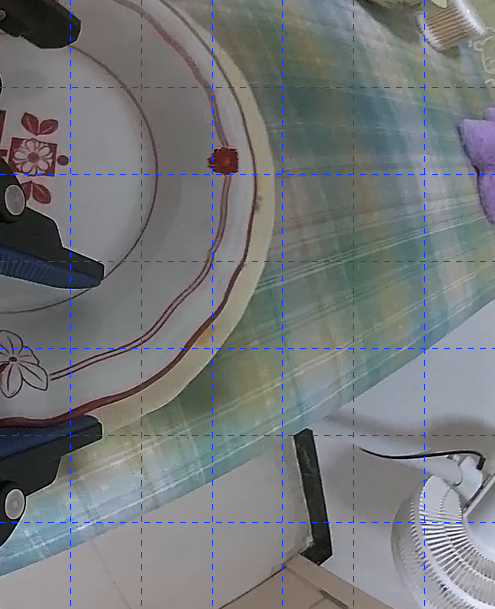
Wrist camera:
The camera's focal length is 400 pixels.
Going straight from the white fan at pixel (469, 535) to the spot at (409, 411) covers 0.341 m.
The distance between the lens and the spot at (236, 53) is 0.218 m.
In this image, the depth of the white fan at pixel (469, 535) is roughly 0.429 m.
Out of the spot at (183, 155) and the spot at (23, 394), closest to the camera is the spot at (23, 394).
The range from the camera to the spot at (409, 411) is 0.756 m.
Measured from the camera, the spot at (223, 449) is 0.196 m away.
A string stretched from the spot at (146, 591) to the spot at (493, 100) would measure 1.320 m.
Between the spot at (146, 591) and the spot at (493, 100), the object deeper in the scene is the spot at (146, 591).
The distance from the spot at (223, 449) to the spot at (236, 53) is 0.234 m.
